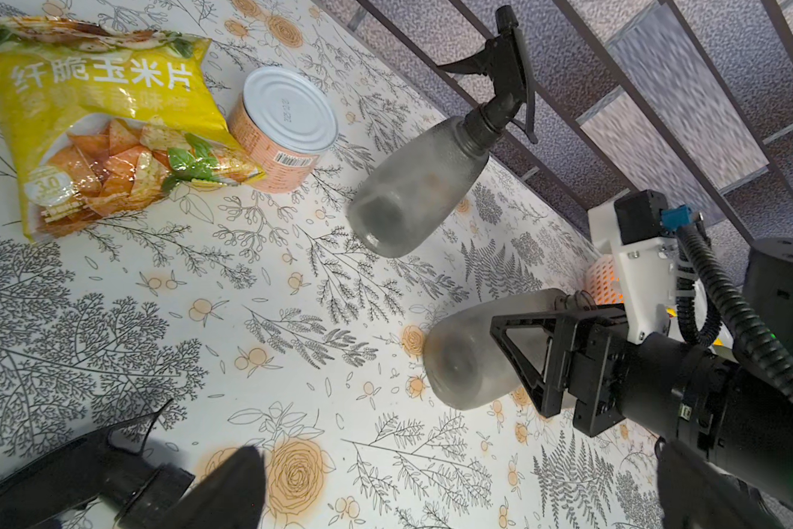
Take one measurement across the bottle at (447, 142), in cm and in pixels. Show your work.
True size ≈ 20.1 cm
Opposite edges: (354, 233), (528, 64)
Apparent size = sqrt((528 - 354)^2 + (233 - 64)^2) = 243 px
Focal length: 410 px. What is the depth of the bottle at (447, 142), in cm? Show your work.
Distance from the camera = focal length * true size / apparent size = 410 * 20.1 / 243 = 33.9 cm
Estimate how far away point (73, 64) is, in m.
0.233
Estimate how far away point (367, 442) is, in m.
0.305
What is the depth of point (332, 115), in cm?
34.4
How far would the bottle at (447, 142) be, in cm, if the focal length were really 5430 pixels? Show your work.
Distance from the camera = focal length * true size / apparent size = 5430 * 20.1 / 243 = 449.1 cm
